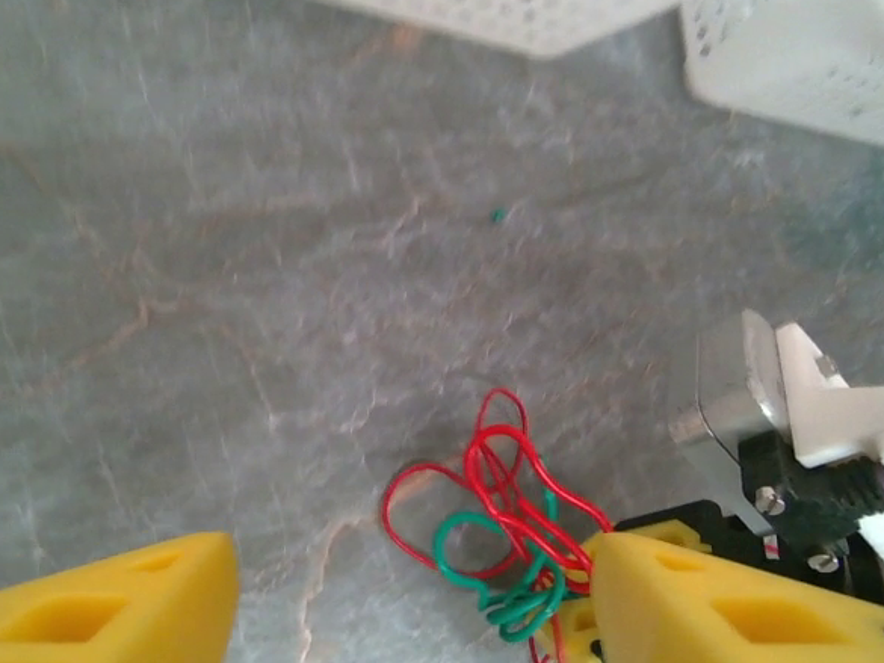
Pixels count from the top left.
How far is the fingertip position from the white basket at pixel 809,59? 273 mm
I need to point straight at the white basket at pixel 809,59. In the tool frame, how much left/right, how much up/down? 164 mm right, 71 mm up
